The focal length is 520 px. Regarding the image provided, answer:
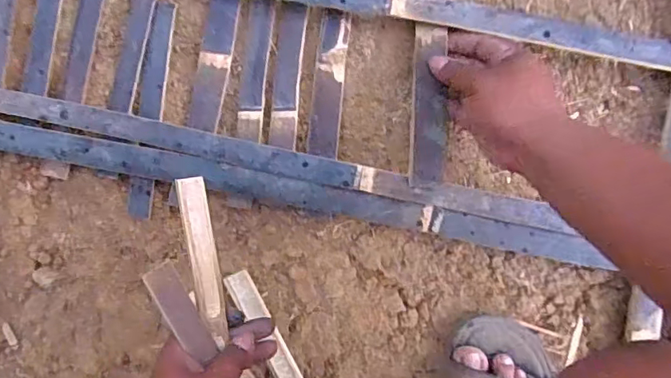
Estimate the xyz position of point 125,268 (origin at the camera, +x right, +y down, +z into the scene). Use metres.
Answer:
(-0.216, 0.081, 0.519)

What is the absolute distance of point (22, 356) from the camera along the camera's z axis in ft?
1.683

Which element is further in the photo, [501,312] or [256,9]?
[501,312]

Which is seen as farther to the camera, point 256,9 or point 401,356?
point 401,356

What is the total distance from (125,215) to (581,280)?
1.487ft

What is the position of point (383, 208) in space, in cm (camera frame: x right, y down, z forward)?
(4.1, 1.7, 49.6)

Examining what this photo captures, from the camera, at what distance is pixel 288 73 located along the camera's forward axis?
0.499 meters

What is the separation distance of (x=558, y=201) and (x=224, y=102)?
304 millimetres

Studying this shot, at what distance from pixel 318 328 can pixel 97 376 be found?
0.757 feet

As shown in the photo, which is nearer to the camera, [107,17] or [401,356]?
[107,17]

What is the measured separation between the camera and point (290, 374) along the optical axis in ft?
1.734

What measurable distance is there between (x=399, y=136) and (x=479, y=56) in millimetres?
103

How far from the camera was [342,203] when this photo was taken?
0.494m

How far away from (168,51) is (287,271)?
0.248 metres

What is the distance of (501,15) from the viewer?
0.482m

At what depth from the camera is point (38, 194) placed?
0.498 m

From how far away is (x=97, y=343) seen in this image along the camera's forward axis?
523mm

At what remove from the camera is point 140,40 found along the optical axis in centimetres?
48.0

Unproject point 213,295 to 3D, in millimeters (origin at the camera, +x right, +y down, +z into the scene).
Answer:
(-100, 85, 421)

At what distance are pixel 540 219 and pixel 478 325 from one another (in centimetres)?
11.7

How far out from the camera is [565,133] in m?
0.398
